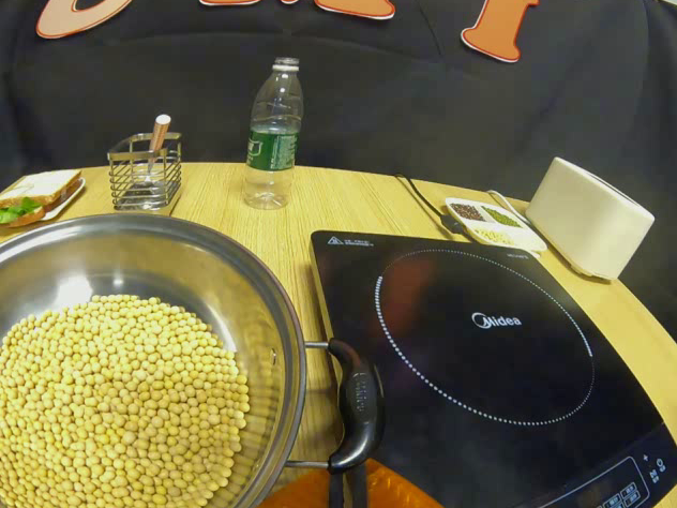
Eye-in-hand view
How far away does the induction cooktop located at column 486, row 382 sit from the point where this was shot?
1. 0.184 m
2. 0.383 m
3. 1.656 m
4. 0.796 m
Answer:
1.
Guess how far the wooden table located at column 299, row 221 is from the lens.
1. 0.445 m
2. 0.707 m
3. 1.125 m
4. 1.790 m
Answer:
1.
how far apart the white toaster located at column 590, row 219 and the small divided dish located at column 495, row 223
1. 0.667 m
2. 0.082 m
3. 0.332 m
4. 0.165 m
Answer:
4.
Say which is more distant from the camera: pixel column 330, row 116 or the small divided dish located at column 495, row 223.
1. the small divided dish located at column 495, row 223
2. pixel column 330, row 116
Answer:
2.
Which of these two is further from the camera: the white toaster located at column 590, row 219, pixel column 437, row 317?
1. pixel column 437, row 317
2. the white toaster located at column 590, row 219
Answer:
2.
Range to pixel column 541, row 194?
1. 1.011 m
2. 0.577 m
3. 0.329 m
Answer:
2.
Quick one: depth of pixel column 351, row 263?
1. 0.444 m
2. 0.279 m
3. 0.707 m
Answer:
2.
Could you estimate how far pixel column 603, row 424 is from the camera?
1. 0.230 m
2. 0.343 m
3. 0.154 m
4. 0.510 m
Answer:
3.
